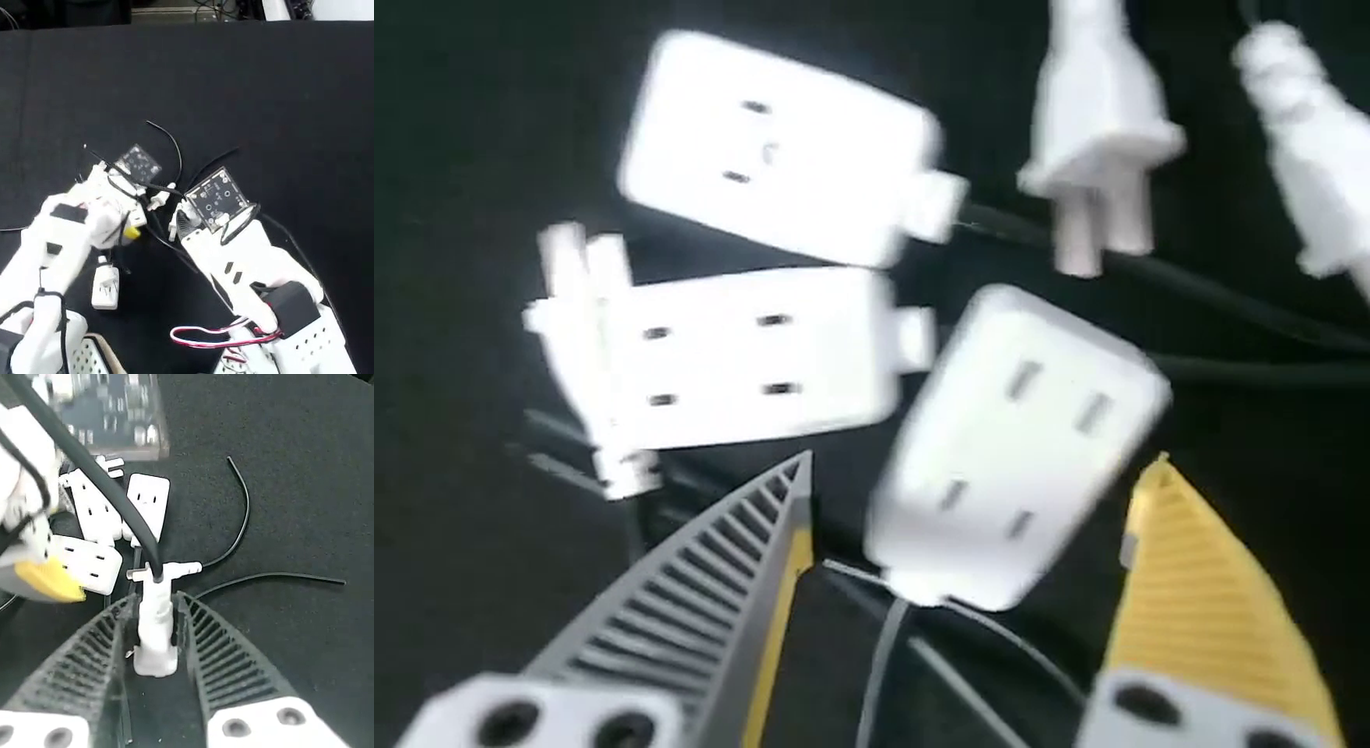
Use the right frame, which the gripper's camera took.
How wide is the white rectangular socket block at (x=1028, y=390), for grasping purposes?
3.2 centimetres.

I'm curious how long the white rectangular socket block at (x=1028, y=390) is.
5.4 centimetres.

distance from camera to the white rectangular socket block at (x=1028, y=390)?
10.7 centimetres.

